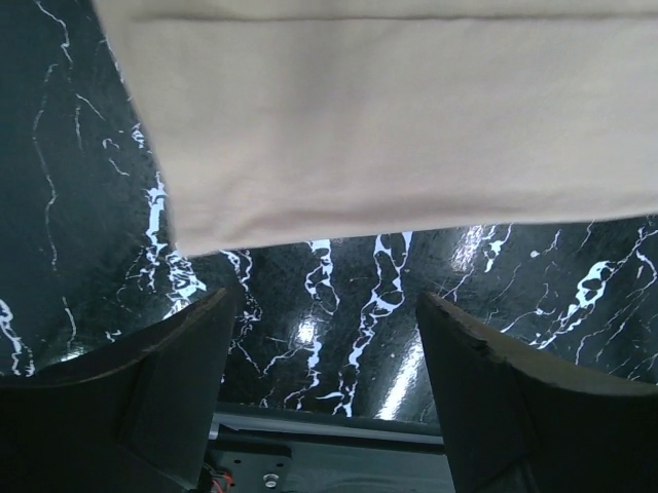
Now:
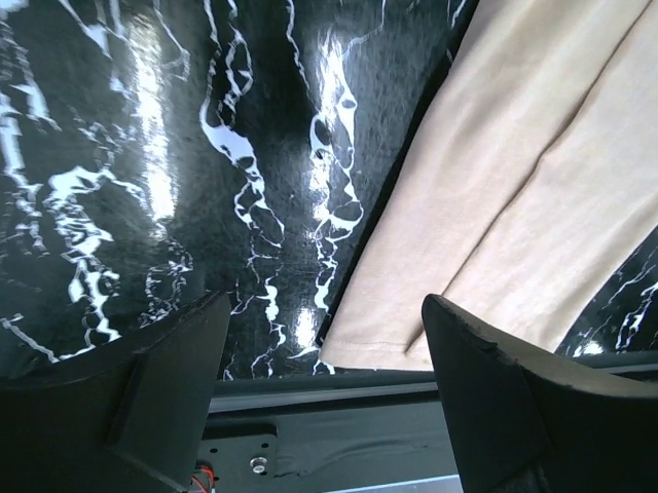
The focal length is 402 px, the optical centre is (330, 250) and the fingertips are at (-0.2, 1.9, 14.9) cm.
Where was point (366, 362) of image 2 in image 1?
[379, 411]
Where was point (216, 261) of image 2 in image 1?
[280, 317]
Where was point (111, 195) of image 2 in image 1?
[215, 259]
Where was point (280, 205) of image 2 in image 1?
[340, 285]
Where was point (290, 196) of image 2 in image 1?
[349, 280]
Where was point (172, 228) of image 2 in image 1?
[253, 289]
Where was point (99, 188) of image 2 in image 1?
[208, 253]
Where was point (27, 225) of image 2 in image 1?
[147, 270]
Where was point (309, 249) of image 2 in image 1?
[355, 319]
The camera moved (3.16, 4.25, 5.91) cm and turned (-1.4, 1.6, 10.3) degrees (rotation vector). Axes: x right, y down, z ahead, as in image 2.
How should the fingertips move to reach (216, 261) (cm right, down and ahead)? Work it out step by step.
Same point in image 1: (280, 317)
Lens distortion: small
Without the rotation = (280, 317) rotated by (1.4, -1.6, -10.3) degrees = (281, 316)
Disparity in x = 281 - 216 = 65 px
Pixels from centre = 281 - 330 = -49 px
Depth = (focal length · move right - pixels from centre · move ahead) / disparity = (402 · 3.16 - (-49) · 5.91) / 65 = (1270.32 - (-289.59)) / 65 = 1559.91 / 65 = 24.0 cm
Right of the camera = (x - centre x) · depth / focal length = (216 - 330) · 24.0 / 402 = -6.8 cm
Down from the camera = (y - centre y) · depth / focal length = (261 - 250) · 24.0 / 402 = 0.7 cm
Offset = (right, down, depth) - fingertips = (-6.8, 0.7, 24.0) - (-0.2, 1.9, 14.9) = (-6.6, -1.2, 9.1) cm
Would closing now pinch that exact spot? no
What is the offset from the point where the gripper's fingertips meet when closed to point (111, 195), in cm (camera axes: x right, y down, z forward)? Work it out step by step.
Same point in image 1: (215, 259)
Lens distortion: small
Without the rotation = (215, 259) rotated by (1.4, -1.6, -10.3) degrees = (206, 271)
Disparity in x = 206 - 111 = 95 px
Pixels from centre = 206 - 330 = -124 px
Depth = (focal length · move right - pixels from centre · move ahead) / disparity = (402 · 3.16 - (-124) · 5.91) / 95 = (1270.32 - (-732.84)) / 95 = 2003.16 / 95 = 21.1 cm
Right of the camera = (x - centre x) · depth / focal length = (111 - 330) · 21.1 / 402 = -11.5 cm
Down from the camera = (y - centre y) · depth / focal length = (195 - 250) · 21.1 / 402 = -2.9 cm
Offset = (right, down, depth) - fingertips = (-11.5, -2.9, 21.1) - (-0.2, 1.9, 14.9) = (-11.3, -4.8, 6.2) cm
Would closing now pinch that exact spot? no
